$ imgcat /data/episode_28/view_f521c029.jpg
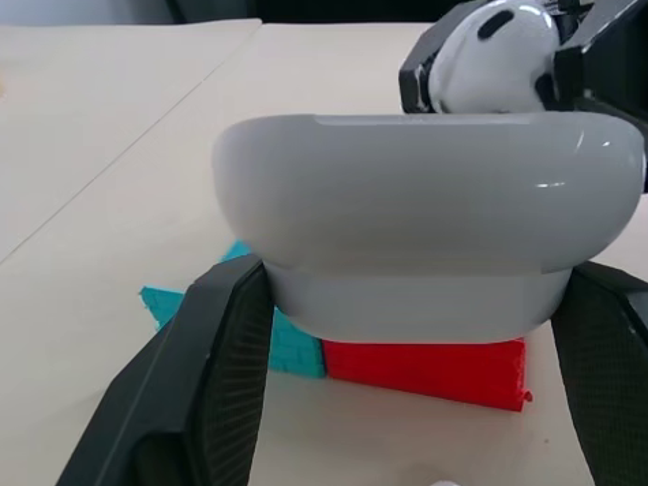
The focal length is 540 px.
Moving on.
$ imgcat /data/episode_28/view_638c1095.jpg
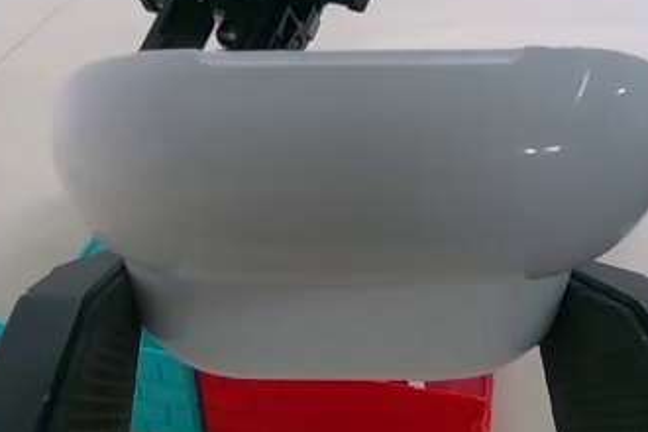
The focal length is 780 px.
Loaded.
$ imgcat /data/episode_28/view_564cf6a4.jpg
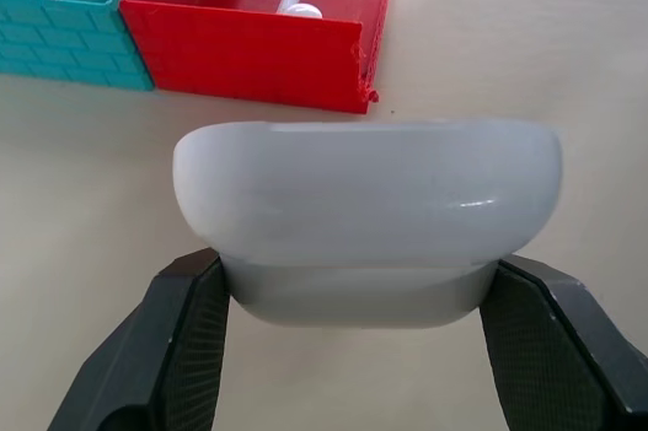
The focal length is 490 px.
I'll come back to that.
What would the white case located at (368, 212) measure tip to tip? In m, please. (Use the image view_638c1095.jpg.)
0.056 metres
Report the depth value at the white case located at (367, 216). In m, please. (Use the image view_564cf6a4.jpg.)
0.071 metres
